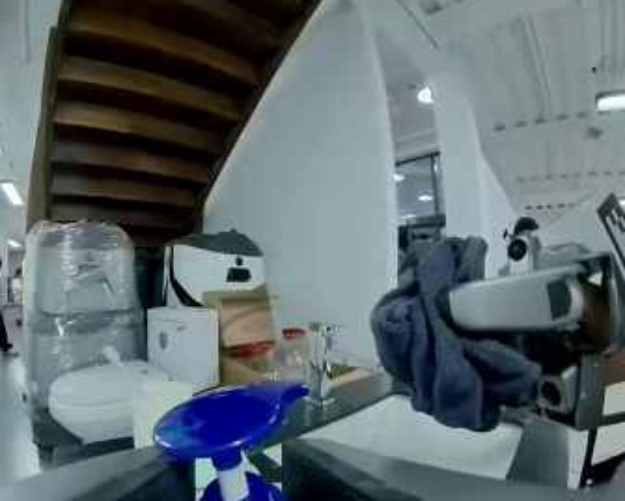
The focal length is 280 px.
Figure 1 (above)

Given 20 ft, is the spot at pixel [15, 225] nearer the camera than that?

Yes

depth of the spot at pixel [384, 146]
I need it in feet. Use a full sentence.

The depth of the spot at pixel [384, 146] is 4.5 ft.

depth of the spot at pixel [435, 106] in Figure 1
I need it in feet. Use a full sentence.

The distance from the camera to the spot at pixel [435, 106] in Figure 1 comes out to 6.7 ft.

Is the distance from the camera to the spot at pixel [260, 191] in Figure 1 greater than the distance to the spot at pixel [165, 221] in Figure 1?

No

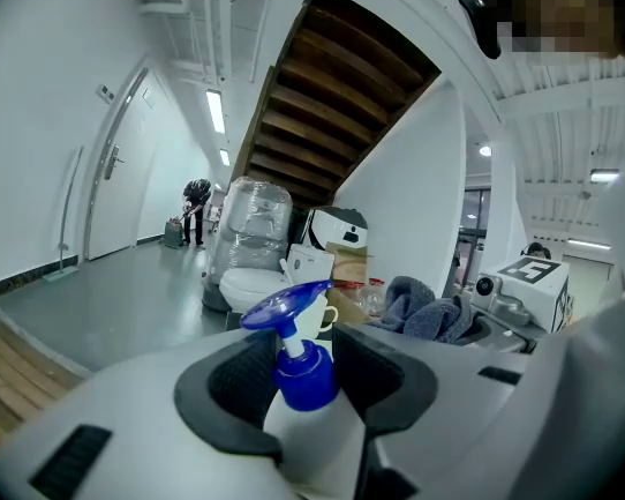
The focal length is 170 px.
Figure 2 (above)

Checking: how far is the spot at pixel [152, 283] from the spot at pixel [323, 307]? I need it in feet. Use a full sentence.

Between the spot at pixel [152, 283] and the spot at pixel [323, 307], the distance is 5.7 ft.

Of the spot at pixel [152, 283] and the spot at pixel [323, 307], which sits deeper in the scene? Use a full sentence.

As for the spot at pixel [152, 283] and the spot at pixel [323, 307], the farther away is the spot at pixel [152, 283].

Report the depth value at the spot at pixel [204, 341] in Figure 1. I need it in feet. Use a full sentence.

Seen from the camera, the spot at pixel [204, 341] in Figure 1 lies at a depth of 3.3 ft.

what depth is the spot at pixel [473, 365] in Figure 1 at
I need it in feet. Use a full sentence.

Relative to the camera, the spot at pixel [473, 365] in Figure 1 sits at a depth of 0.4 ft.

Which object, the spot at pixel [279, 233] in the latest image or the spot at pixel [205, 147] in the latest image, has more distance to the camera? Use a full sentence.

Between the spot at pixel [279, 233] in the latest image and the spot at pixel [205, 147] in the latest image, the one lying at greater depth is the spot at pixel [205, 147] in the latest image.

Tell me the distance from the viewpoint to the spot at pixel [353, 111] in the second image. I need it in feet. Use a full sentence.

The estimated depth of the spot at pixel [353, 111] in the second image from the camera is 4.7 ft.

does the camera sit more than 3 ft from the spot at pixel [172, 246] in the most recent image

Yes

